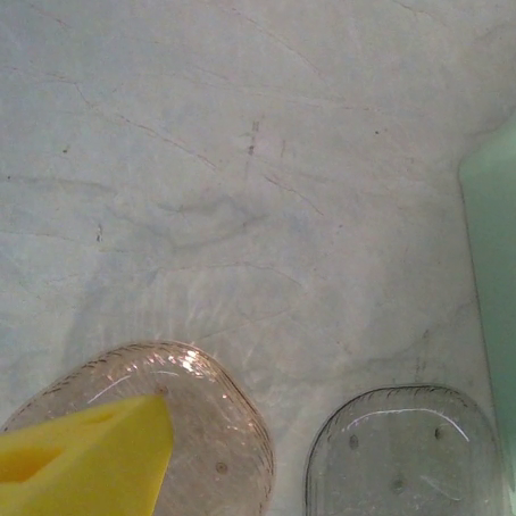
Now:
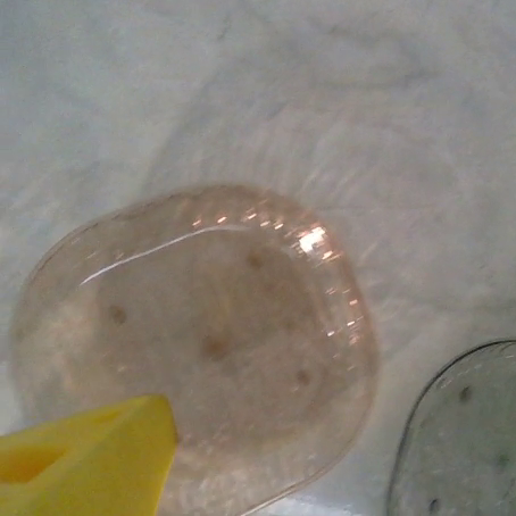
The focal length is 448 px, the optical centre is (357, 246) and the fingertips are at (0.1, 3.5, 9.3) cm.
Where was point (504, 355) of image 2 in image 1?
[372, 402]
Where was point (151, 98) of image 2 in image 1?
[55, 296]
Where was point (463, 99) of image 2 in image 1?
[289, 227]
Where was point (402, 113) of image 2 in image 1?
[247, 250]
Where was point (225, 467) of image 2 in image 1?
out of view
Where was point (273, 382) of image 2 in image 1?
[198, 479]
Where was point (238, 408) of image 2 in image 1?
[176, 510]
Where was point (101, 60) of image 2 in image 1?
[11, 281]
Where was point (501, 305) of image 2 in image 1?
[361, 365]
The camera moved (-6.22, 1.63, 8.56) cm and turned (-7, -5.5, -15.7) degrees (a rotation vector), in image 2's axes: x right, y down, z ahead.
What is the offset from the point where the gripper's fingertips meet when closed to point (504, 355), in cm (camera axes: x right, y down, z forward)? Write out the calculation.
Match in image 1: (372, 402)
Lens distortion: small
Corrected for the turn = (372, 402) rotated by (7, 5.5, 15.7) degrees = (379, 348)
Parallax in x = 379 − 504 = -125 px
Pixels from centre = 379 − 357 = 22 px
Depth = (focal length × move right − pixels from centre × move ahead) ÷ parallax = (448 × (-6.22) − 22 × 8.56) ÷ (-125) = (-2786.56 − 188.32) ÷ (-125) = -2974.88 ÷ (-125) = 23.8 cm
Right of the camera = (x − centre x) × depth ÷ focal length = (504 − 357) × 23.8 ÷ 448 = 7.8 cm
Down from the camera = (y − centre y) × depth ÷ focal length = (355 − 246) × 23.8 ÷ 448 = 5.8 cm
Offset = (right, down, depth) − fingertips = (7.8, 5.8, 23.8) − (0.1, 3.5, 9.3) = (7.7, 2.3, 14.5) cm
Is that point where the fingertips would close? no
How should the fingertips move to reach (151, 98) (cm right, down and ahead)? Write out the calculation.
Match in image 1: (55, 296)
Lens distortion: small
Corrected for the turn = (55, 296) rotated by (7, 5.5, 15.7) degrees = (117, 167)
Parallax in y = 167 − 98 = 69 px
Pixels from centre = 167 − 246 = -79 px
Depth = (focal length × move down − pixels from centre × move ahead) ÷ parallax = (448 × 1.63 − (-79) × 8.56) ÷ 69 = (730.24 − (-676.24)) ÷ 69 = 1406.48 ÷ 69 = 20.4 cm
Right of the camera = (x − centre x) × depth ÷ focal length = (151 − 357) × 20.4 ÷ 448 = -9.4 cm
Down from the camera = (y − centre y) × depth ÷ focal length = (98 − 246) × 20.4 ÷ 448 = -6.7 cm
Offset = (right, down, depth) − fingertips = (-9.4, -6.7, 20.4) − (0.1, 3.5, 9.3) = (-9.5, -10.2, 11.1) cm
Is that point where the fingertips would close? no
